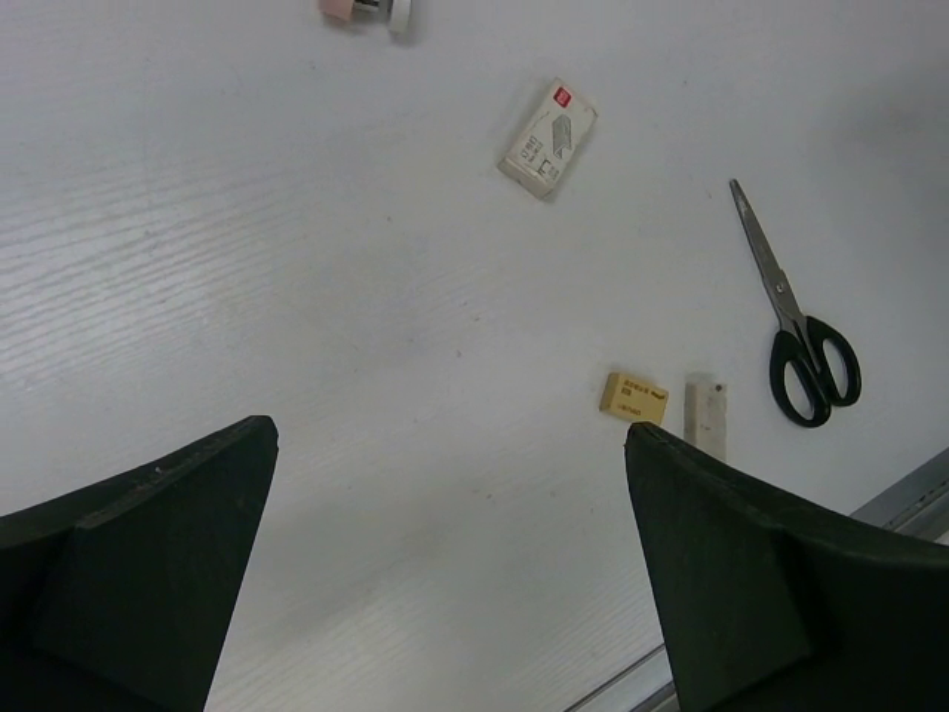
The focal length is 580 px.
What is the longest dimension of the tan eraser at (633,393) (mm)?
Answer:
35 millimetres.
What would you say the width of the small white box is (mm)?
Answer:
30 millimetres.
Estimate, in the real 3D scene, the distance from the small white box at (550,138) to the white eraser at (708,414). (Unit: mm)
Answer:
171 millimetres.
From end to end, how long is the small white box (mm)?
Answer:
56 millimetres.
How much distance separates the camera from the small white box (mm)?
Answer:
294 millimetres.
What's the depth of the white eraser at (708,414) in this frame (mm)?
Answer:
321 millimetres.
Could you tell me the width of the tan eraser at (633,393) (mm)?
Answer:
24 millimetres.
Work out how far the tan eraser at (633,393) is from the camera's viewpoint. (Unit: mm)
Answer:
306 millimetres.
